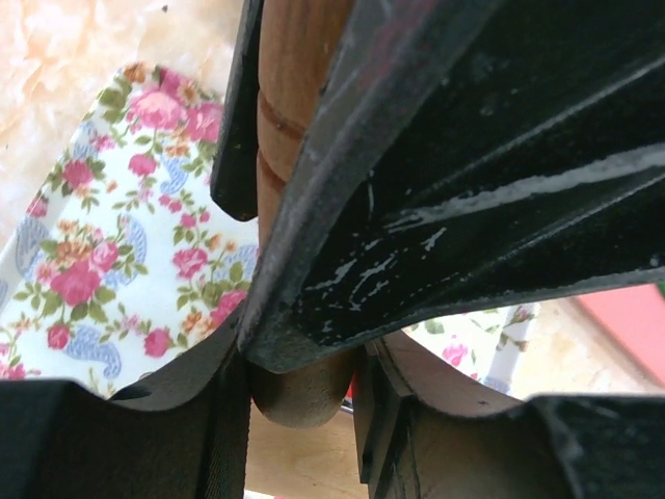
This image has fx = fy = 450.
Q1. Tell me the depth offset from pixel (x=640, y=75) to pixel (x=70, y=84). Answer in cm. Answer in JSON.
A1. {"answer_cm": 22.4}

Q2. Tell me which of pixel (x=51, y=158) and pixel (x=574, y=363) sits nearer to the lens. Answer in JSON.
A2. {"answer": "pixel (x=51, y=158)"}

Q3. What distance separates pixel (x=51, y=158) from pixel (x=640, y=75) (cm)? Answer in JSON.
A3. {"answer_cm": 29.6}

Q4. How far away does pixel (x=129, y=63) sit from the point where this was shot (cm)? Answer in JSON.
A4. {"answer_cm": 28.0}

